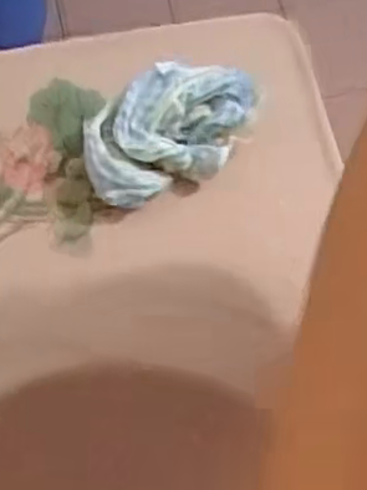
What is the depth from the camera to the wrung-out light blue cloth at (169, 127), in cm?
45.6
